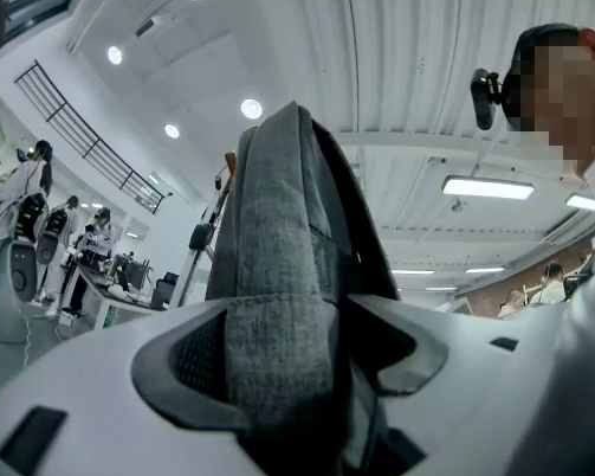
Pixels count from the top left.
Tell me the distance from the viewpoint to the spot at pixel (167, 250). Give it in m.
Approximately 3.516 m.
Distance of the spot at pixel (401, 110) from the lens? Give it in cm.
Approximately 108.2 cm.
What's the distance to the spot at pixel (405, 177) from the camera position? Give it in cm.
Approximately 167.3 cm.
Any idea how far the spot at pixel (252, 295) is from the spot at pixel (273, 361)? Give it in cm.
Approximately 3.2 cm.
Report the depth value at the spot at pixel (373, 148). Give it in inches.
Approximately 52.5 in.
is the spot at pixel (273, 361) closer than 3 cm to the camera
No.
